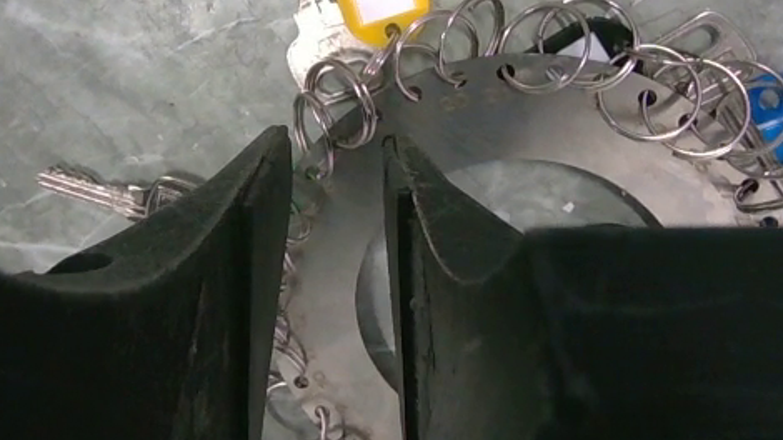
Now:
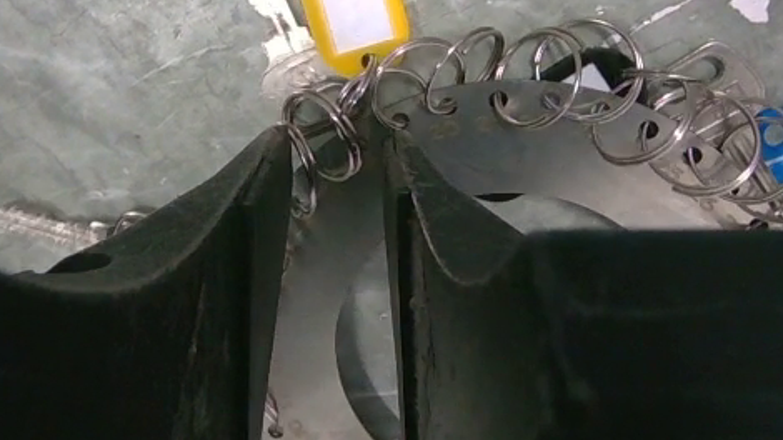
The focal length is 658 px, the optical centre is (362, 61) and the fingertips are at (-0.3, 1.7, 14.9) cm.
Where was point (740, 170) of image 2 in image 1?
[733, 134]
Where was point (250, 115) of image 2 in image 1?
[278, 84]
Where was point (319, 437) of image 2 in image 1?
[340, 387]
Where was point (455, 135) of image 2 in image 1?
[465, 107]
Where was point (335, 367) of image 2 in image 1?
[355, 322]
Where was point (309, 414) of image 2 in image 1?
[331, 365]
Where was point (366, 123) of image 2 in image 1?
[383, 95]
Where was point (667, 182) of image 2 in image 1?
[664, 146]
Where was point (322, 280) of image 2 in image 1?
[342, 237]
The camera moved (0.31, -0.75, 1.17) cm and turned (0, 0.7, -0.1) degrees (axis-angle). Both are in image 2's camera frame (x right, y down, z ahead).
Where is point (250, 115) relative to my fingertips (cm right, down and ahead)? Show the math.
Match in image 1: (278, 84)
Lens distortion: small
Without the rotation = (278, 84) rotated by (0, -0.7, 0.1) degrees = (270, 84)
Shift in y = 84 - 115 = -31 px
Pixels from centre = 84 - 61 = 23 px
Depth = (focal length * move down - pixels from centre * move ahead) / shift = (658 * (-0.75) - 23 * 1.17) / (-31) = (-493.5 - 26.91) / (-31) = -520.41 / (-31) = 16.8 cm
Right of the camera = (x - centre x) * depth / focal length = (250 - 362) * 16.8 / 658 = -2.9 cm
Down from the camera = (y - centre y) * depth / focal length = (115 - 61) * 16.8 / 658 = 1.4 cm
From the fingertips = (right, down, depth) - fingertips = (-2.9, 1.4, 16.8) - (-0.3, 1.7, 14.9) = (-2.6, -0.3, 1.9) cm
Between the fingers? maybe
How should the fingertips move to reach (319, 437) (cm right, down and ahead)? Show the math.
Match in image 1: (340, 387)
Lens distortion: small
Without the rotation = (340, 387) rotated by (0, -0.7, 0.1) degrees = (331, 387)
Shift in y = 387 - 437 = -50 px
Pixels from centre = 387 - 61 = 326 px
Depth = (focal length * move down - pixels from centre * move ahead) / shift = (658 * (-0.75) - 326 * 1.17) / (-50) = (-493.5 - 381.42) / (-50) = -874.92 / (-50) = 17.5 cm
Right of the camera = (x - centre x) * depth / focal length = (319 - 362) * 17.5 / 658 = -1.1 cm
Down from the camera = (y - centre y) * depth / focal length = (437 - 61) * 17.5 / 658 = 10.0 cm
From the fingertips = (right, down, depth) - fingertips = (-1.1, 10.0, 17.5) - (-0.3, 1.7, 14.9) = (-0.8, 8.3, 2.6) cm
Between the fingers? no
